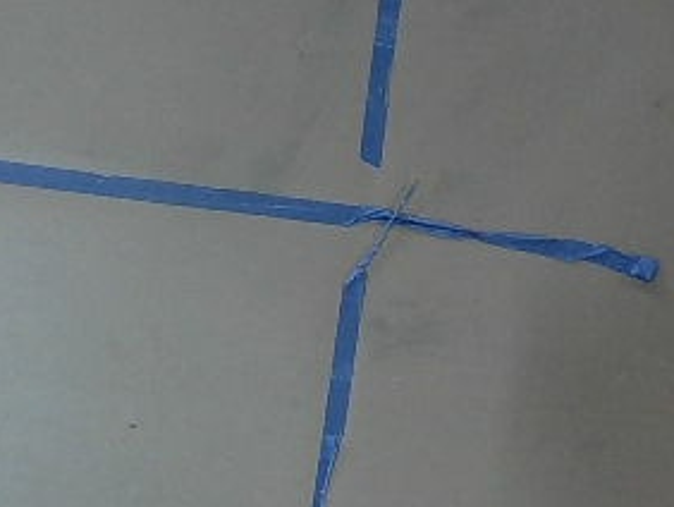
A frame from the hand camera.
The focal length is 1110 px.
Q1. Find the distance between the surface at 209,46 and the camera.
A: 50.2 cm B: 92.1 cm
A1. A

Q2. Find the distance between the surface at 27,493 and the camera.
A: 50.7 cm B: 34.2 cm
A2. A

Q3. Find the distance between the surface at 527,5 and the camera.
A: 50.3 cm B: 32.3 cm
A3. A

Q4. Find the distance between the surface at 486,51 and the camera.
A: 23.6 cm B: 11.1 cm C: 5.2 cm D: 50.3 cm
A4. D

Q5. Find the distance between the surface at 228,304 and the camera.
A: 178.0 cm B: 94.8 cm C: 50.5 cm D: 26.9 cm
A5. C

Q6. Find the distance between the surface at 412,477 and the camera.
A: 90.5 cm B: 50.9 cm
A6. B

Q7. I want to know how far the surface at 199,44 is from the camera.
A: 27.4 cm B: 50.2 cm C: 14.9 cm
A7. B

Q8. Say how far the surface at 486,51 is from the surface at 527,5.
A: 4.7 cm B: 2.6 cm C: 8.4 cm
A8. B

